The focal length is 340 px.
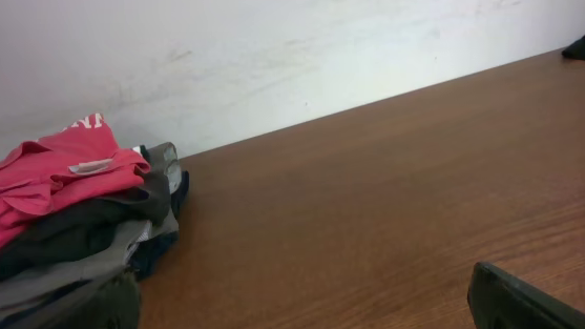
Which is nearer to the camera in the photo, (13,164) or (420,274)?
(420,274)

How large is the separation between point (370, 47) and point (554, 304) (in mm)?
594

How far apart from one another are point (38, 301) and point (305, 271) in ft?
0.828

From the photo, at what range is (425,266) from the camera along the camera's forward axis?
11.79 inches

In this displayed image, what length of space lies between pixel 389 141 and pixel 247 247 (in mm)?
265

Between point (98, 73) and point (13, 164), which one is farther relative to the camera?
point (98, 73)

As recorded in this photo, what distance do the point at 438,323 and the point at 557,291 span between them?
95mm

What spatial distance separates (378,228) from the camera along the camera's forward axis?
355mm

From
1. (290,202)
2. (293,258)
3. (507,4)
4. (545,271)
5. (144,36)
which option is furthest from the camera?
(507,4)

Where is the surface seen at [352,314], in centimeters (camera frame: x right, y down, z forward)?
(4.9, 12.3, 27.6)

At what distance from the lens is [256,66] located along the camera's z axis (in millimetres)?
580

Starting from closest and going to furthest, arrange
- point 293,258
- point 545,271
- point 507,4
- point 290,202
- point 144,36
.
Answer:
point 545,271
point 293,258
point 290,202
point 144,36
point 507,4

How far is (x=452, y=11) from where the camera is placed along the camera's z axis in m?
0.602

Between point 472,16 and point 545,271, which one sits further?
point 472,16

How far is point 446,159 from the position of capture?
1.424ft

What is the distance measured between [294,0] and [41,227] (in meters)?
0.457

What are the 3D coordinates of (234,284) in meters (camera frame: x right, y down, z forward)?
(-0.056, 0.117, 0.335)

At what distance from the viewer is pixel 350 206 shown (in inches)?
15.62

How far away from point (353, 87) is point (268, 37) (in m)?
0.181

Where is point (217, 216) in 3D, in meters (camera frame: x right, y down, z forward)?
(-0.094, 0.066, 0.440)

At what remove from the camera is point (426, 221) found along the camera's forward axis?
0.347 m

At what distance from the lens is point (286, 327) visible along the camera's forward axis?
28.1 centimetres

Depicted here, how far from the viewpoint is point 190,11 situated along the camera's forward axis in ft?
1.717
